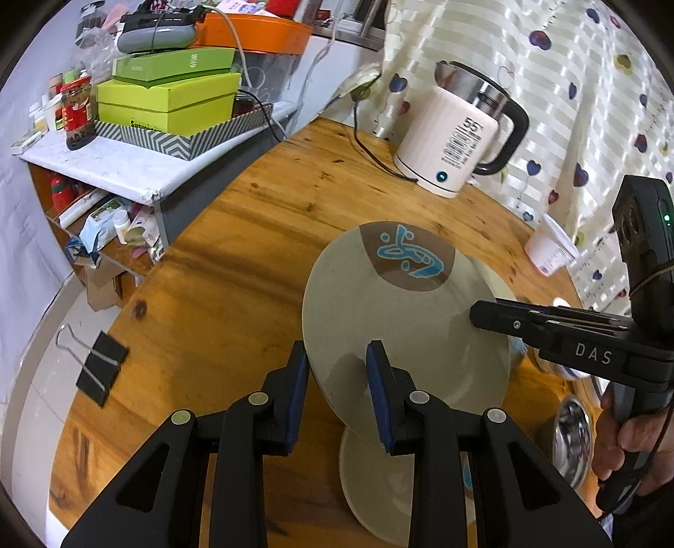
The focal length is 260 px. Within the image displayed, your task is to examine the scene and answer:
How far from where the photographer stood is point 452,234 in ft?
1.15

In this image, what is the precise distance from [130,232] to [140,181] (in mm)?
301

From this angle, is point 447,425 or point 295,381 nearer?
point 447,425

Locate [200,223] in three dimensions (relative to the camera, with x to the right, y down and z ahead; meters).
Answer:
(-0.131, -0.058, 0.223)

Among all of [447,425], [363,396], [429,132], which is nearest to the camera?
[447,425]

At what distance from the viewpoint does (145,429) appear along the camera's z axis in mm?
112

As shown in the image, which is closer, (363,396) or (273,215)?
(363,396)

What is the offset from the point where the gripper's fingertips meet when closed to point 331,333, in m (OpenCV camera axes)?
(-0.002, -0.009, 0.002)

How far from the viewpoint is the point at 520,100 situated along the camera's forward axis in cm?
37.7

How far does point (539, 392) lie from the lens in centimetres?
22.2

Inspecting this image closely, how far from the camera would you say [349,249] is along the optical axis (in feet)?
0.52

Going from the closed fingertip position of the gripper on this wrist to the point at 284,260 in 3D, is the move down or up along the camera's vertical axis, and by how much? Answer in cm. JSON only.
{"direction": "up", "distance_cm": 5.4}

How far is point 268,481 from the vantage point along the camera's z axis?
0.12m

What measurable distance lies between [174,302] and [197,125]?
0.946 feet

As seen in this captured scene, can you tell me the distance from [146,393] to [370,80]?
57.1 centimetres

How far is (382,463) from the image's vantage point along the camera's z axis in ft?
0.45

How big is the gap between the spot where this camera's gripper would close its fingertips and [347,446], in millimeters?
66

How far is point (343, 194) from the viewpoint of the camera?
31.7cm

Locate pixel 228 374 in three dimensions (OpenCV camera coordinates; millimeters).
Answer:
(-71, 61, 155)

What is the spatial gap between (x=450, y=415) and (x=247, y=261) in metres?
0.19

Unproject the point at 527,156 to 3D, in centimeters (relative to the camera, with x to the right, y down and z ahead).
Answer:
(49.7, -32.8, 47.2)

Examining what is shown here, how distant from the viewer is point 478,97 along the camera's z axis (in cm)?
28.3

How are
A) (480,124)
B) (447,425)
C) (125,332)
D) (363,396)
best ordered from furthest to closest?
(480,124), (125,332), (363,396), (447,425)

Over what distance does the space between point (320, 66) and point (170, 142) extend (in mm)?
442

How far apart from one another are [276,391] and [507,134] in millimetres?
613

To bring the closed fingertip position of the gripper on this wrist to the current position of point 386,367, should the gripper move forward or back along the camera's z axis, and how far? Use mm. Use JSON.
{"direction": "back", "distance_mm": 28}

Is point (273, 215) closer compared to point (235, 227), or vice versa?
point (235, 227)
